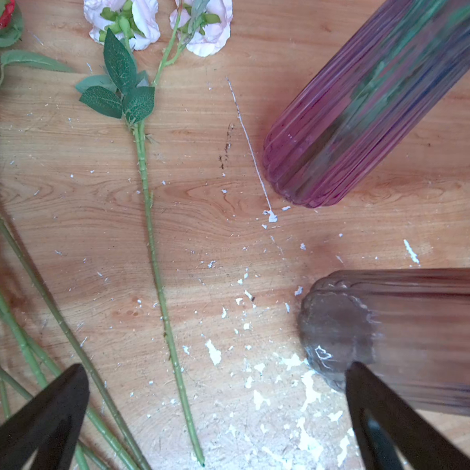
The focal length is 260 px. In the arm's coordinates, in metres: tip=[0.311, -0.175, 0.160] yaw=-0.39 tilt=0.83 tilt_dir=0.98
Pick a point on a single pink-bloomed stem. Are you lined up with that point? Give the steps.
Single pink-bloomed stem: pixel (154, 243)
Spot straight below the gripper: (177, 347)
Gap right in the image ≈ -0.026 m
Gap up in the image ≈ 0.086 m
Image right, in the arm's axes = (cos(yaw), sin(yaw)) = (cos(-0.39), sin(-0.39)) = (0.925, -0.380)
Image up, in the arm's axes = (-sin(yaw), cos(yaw)) = (0.380, 0.925)
Move = gap right × image right + gap up × image up = -0.026 × (0.925, -0.380) + 0.086 × (0.380, 0.925) = (0.009, 0.089) m
Target = tip + move = (0.311, -0.175) + (0.009, 0.089) = (0.320, -0.086) m
Length of the move = √(0.009² + 0.089²) = 0.089 m
Lined up (within 0.02 m)? 0.089 ≥ 0.02, so no
